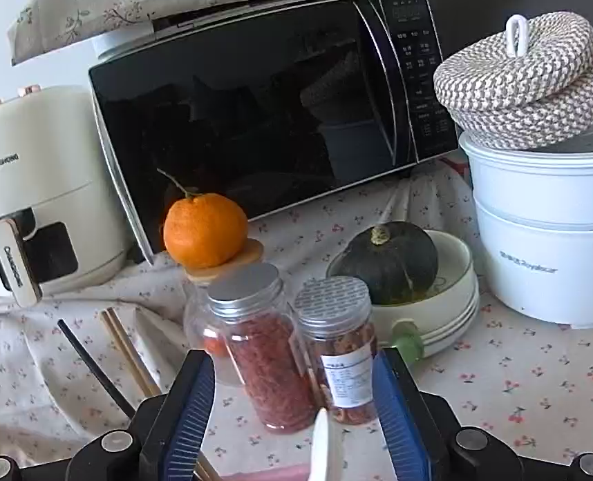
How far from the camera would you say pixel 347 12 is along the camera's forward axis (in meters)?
0.47

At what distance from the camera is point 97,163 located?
21.72 inches

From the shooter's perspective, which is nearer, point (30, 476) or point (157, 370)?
point (30, 476)

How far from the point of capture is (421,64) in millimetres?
515

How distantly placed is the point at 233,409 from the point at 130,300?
222mm

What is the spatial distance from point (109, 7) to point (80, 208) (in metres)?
0.27

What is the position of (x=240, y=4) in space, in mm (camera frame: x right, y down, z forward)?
(-66, -281, 447)

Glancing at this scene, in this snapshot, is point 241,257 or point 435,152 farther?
point 435,152

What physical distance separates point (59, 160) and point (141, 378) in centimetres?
40.9

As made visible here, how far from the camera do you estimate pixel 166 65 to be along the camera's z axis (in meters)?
0.43

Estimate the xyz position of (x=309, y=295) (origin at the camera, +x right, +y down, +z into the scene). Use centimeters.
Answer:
(1.0, 4.2, 32.8)

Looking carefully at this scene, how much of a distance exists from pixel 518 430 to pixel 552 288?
136 millimetres

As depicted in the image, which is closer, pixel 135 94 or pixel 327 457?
pixel 327 457

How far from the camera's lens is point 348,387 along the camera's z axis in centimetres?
31.8

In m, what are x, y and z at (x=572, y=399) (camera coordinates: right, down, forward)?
(0.230, 0.131, 0.281)

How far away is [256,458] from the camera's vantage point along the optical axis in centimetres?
32.7

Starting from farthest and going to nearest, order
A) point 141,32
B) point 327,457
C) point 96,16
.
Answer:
point 141,32 > point 96,16 > point 327,457

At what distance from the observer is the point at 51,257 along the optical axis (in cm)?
50.6

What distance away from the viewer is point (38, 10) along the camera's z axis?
0.33 meters

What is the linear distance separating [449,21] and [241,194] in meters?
0.52

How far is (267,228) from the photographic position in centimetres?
56.0

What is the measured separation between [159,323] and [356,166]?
0.33 meters

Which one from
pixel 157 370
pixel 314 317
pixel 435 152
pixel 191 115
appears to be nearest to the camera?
pixel 314 317
